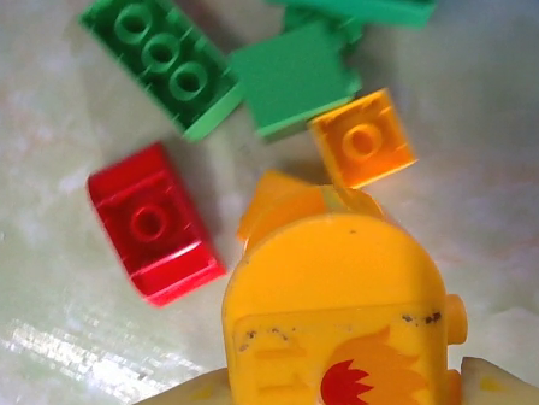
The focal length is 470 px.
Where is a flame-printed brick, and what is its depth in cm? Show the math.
Pixel: (333, 358)
Opposite edges: (223, 333), (463, 333)
Span in pixels = 463 - 223 = 240 px
Real span ≈ 4.4 cm
Depth = focal length × real span / span in pixels = 470 × 4.4 / 240 = 8.6 cm
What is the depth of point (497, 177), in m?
0.21
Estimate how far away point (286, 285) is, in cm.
7.9
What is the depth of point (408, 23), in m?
0.18
